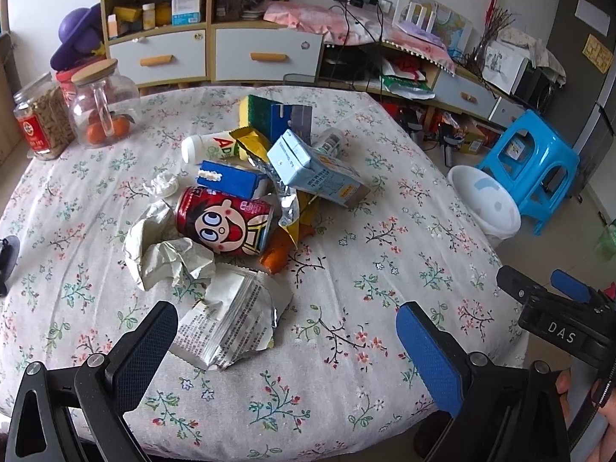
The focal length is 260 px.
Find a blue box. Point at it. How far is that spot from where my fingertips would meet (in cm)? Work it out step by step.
Where the fingertips would meet: pixel (289, 295), depth: about 13.1 cm
Blue box: pixel (233, 180), depth: about 21.1 cm
Ahead = object depth - fingertip depth = 21.1 - 13.1 = 8.0 cm
Right of the fingertips: about -4.7 cm
Down from the fingertips: about -7.4 cm
Distance = sqrt(ahead^2 + right^2 + down^2) = sqrt(8.0^2 + (-4.7)^2 + (-7.4)^2) = 11.9 cm
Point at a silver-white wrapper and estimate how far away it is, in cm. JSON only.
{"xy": [233, 321], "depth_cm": 17.7}
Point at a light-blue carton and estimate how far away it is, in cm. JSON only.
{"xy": [318, 169], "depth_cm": 22.1}
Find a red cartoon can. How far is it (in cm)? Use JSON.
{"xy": [224, 226], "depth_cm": 20.6}
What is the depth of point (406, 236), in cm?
27.7
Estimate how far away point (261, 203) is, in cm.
21.9
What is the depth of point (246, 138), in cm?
24.1
